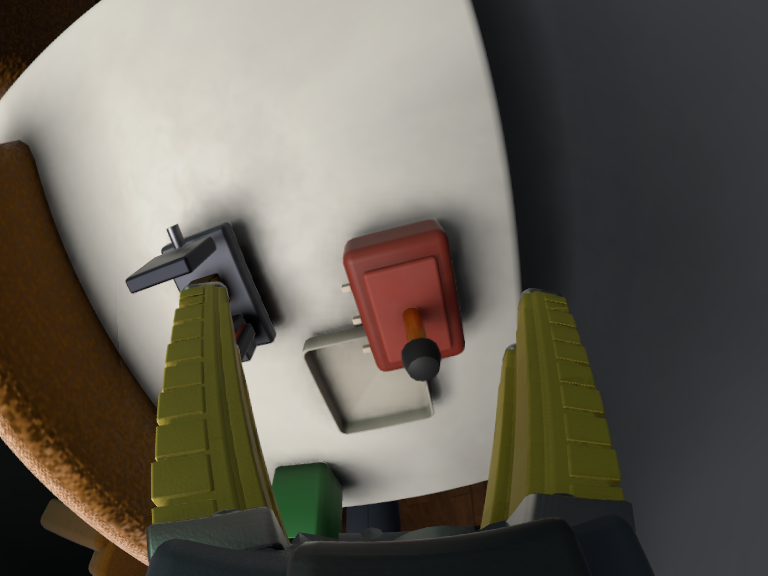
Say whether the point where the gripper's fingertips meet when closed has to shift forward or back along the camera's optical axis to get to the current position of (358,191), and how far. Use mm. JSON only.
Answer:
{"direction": "forward", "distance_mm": 154}

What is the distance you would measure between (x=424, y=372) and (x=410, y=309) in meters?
0.07

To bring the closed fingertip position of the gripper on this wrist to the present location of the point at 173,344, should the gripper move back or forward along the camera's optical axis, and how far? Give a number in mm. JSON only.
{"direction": "back", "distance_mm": 57}

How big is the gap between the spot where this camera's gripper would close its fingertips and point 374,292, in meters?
0.13

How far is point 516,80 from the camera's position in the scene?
468 mm

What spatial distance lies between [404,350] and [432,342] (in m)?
0.02

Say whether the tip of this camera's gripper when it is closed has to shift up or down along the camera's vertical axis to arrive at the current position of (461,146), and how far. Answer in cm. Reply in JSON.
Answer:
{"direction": "up", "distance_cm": 14.6}

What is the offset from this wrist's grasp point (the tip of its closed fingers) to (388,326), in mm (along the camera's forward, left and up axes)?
(146, -7, -16)

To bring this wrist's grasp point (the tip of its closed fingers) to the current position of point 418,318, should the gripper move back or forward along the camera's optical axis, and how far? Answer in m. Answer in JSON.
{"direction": "forward", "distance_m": 0.124}

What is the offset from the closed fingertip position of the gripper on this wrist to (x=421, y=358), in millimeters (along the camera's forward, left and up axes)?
(73, -28, -29)

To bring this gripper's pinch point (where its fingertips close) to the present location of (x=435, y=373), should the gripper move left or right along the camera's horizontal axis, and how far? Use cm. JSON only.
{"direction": "right", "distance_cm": 3.9}

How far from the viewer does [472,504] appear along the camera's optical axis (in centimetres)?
186.2

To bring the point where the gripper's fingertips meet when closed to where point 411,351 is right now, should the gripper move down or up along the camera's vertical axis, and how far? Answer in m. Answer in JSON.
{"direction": "down", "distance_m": 0.025}

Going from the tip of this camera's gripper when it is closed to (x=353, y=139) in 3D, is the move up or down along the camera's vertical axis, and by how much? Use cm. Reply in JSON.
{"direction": "up", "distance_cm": 14.8}

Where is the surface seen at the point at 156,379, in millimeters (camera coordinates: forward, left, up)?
(388, 316, -127)

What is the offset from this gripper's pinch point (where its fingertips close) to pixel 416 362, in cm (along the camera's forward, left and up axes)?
(7.4, -2.5, -3.2)

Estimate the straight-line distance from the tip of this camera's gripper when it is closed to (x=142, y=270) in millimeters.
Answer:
208

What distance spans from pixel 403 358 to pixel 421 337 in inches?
0.95

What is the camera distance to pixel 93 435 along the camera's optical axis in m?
0.28

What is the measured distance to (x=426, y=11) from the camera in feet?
0.75
